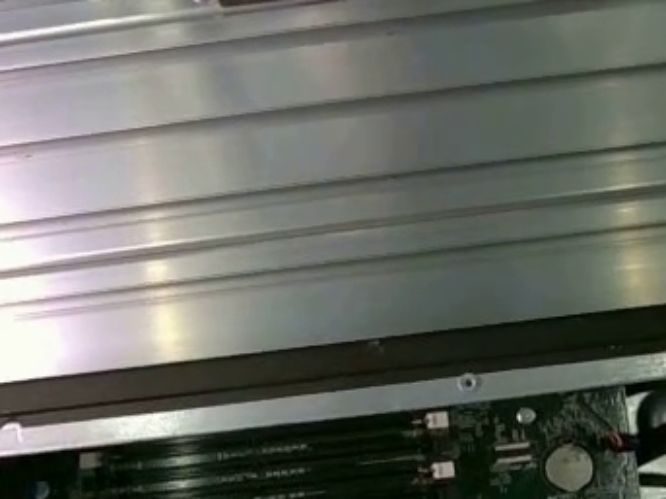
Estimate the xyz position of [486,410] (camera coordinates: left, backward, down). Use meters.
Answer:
(-0.067, -0.330, 0.070)

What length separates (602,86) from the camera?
389mm

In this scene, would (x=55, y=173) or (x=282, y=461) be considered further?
(x=55, y=173)

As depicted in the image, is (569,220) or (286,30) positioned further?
(286,30)

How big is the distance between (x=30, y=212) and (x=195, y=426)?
24.3 centimetres

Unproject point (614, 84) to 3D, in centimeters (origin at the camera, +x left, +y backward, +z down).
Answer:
(-14.0, -38.9, -8.2)

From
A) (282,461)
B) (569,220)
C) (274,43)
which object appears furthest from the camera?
(274,43)

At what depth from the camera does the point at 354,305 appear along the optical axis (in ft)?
1.228

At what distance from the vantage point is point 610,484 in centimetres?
32.0

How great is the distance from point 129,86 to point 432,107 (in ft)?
0.504

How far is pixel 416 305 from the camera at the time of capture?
0.373m

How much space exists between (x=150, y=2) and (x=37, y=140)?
0.091 m

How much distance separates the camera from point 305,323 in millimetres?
374

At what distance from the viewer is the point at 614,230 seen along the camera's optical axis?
37.4cm

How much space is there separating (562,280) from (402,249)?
7.9 cm

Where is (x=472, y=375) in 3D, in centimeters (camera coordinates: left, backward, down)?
(-3.4, -18.7, 3.1)

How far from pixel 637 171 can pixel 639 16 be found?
0.264ft

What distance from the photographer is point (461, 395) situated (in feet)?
0.615

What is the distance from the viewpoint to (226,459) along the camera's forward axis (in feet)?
1.084

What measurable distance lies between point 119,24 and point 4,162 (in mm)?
92

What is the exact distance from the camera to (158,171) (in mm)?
393

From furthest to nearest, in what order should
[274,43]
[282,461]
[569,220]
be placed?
[274,43], [569,220], [282,461]

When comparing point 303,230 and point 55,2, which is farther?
point 55,2
